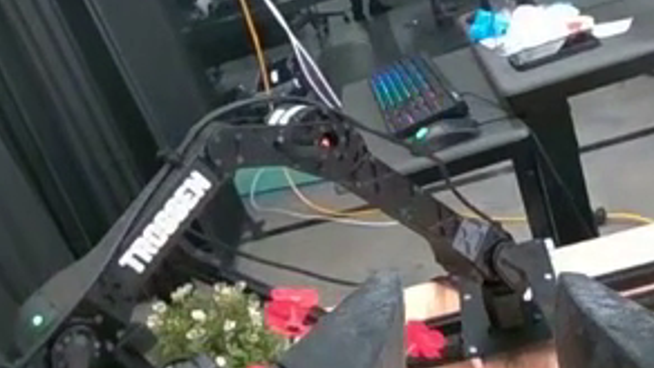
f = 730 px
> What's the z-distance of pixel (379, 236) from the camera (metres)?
3.18
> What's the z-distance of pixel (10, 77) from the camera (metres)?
2.83
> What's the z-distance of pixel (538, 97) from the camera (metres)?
1.22
